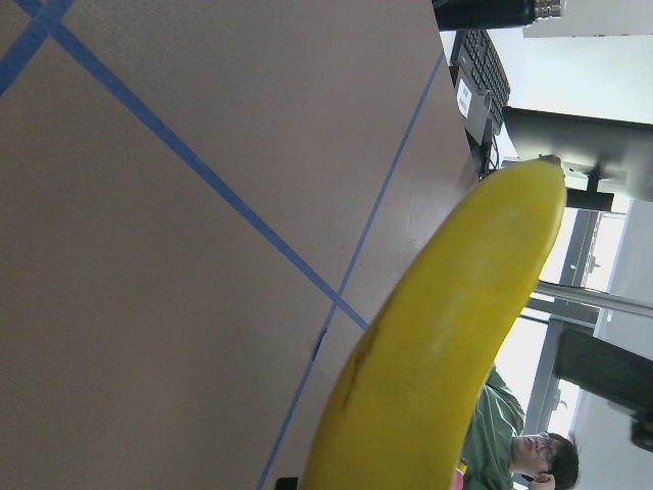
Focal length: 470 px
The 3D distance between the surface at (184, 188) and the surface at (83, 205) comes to 0.07 meters.
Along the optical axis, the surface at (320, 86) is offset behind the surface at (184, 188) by 0.11 meters.
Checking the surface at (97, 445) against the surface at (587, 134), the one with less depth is the surface at (97, 445).
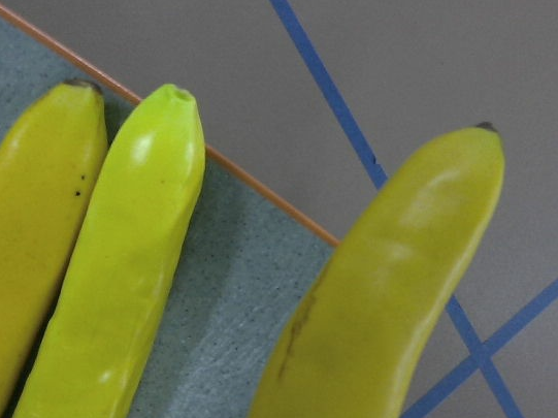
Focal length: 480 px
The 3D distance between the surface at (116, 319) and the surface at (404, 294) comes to 0.10 meters.
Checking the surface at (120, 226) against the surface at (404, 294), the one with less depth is the surface at (404, 294).
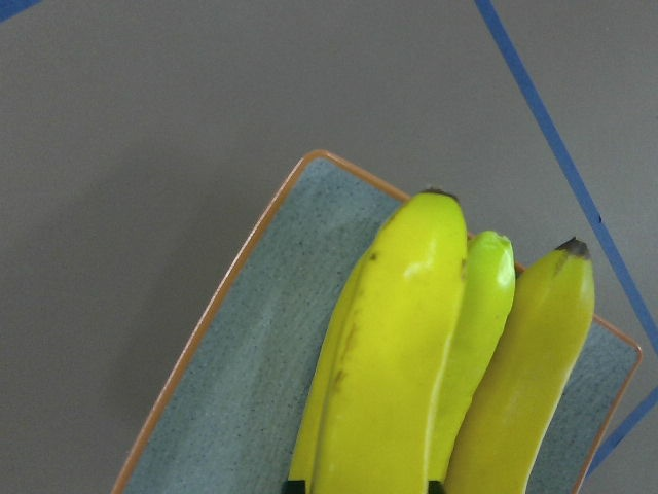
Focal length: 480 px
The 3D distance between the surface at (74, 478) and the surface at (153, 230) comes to 0.13 meters.
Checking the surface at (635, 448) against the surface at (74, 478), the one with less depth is the surface at (74, 478).
